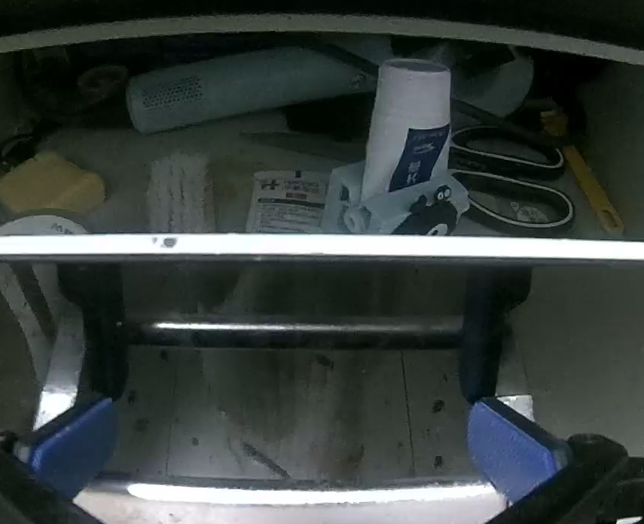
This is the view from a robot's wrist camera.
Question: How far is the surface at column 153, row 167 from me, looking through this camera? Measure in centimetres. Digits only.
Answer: 30.9

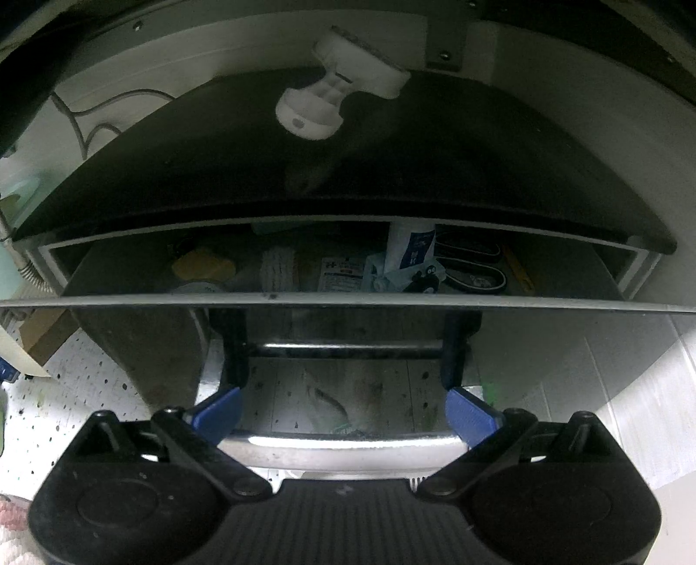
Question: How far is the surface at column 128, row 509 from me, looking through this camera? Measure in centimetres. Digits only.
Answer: 3.8

